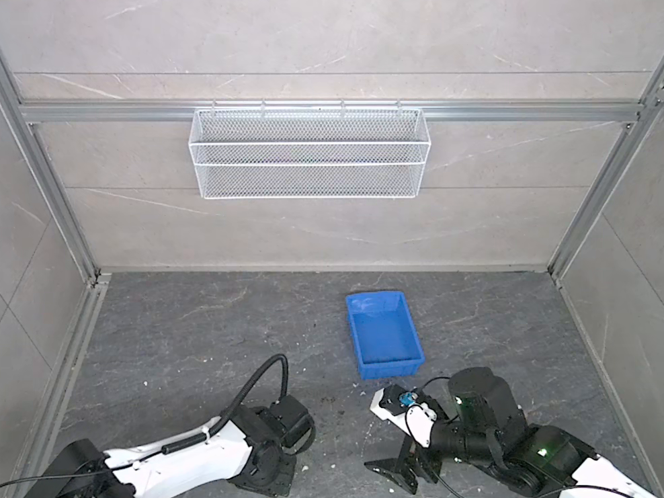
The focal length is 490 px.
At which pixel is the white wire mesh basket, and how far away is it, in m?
(381, 156), 0.905 m
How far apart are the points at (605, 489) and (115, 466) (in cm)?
49.7
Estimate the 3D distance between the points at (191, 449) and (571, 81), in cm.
93.6
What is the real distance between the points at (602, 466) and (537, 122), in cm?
71.6
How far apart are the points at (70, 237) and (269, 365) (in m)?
0.719
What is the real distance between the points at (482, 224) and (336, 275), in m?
0.371
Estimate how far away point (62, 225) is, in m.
1.118
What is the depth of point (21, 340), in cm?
100.9
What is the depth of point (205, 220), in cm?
116.0
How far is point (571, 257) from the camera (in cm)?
122.3
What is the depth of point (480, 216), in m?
1.152
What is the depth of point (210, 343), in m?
1.093
